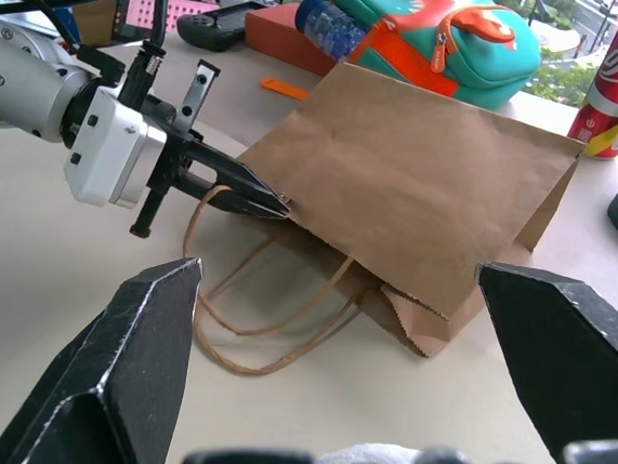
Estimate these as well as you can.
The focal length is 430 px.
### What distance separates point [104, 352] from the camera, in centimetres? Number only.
6.3

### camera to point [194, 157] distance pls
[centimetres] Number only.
26.9

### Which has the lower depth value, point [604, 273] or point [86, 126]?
point [86, 126]

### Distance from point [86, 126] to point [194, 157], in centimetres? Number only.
6.4

